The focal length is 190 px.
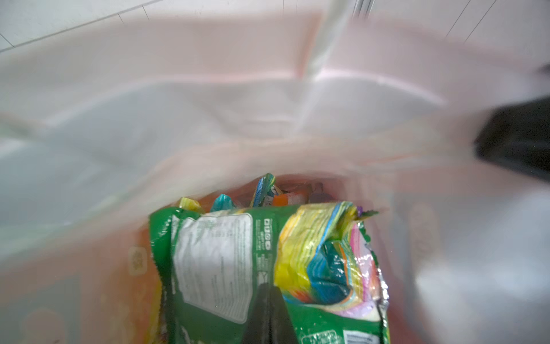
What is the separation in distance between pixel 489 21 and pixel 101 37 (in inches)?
29.33

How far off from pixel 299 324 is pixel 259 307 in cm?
5.8

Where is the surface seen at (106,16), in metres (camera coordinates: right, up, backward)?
(-0.240, 0.235, -0.290)

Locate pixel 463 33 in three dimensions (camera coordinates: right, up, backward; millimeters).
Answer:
(443, 312, -431)

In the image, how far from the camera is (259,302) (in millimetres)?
77

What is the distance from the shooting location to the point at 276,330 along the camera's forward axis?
0.064 metres

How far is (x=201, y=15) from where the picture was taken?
34.1cm

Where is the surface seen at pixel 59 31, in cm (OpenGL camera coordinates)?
(-29.4, 20.2, -27.3)

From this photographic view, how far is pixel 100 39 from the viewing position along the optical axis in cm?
30.1

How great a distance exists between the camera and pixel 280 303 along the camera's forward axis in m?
0.077

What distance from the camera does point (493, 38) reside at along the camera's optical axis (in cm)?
41.2

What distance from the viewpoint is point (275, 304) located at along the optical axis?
0.250 feet

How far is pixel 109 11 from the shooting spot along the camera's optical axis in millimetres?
289

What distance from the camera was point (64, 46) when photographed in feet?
0.933

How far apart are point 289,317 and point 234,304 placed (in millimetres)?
69
